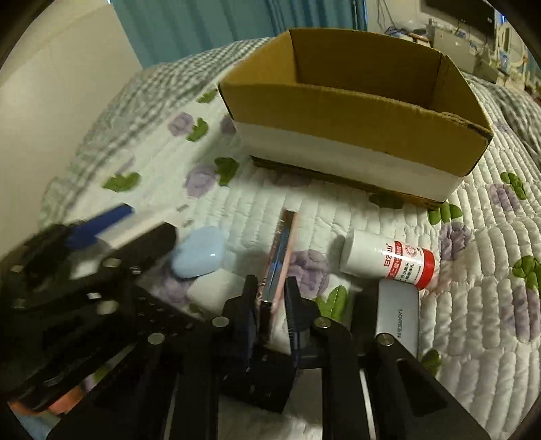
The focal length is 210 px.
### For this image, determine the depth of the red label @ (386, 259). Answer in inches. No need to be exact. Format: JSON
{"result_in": 5}

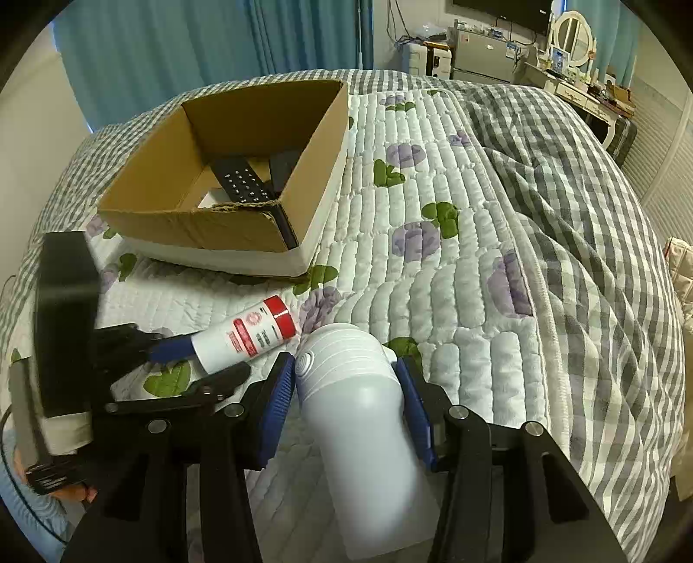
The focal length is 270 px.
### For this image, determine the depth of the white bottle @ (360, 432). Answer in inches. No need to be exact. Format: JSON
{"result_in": 3}

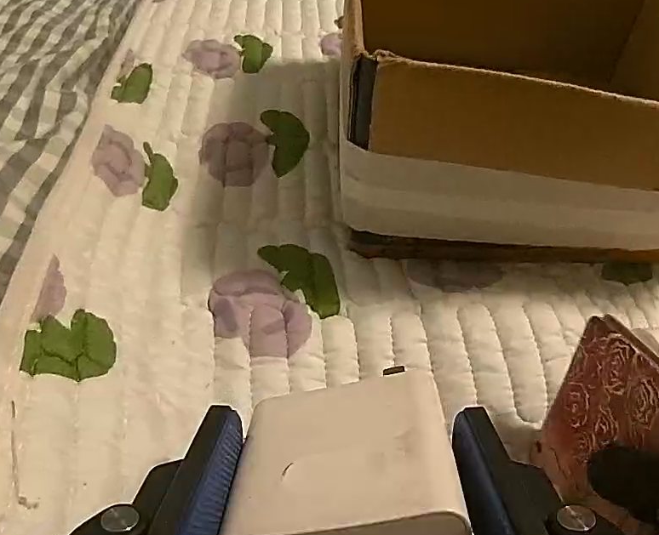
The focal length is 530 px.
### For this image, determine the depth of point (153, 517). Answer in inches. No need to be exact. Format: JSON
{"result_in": 3}

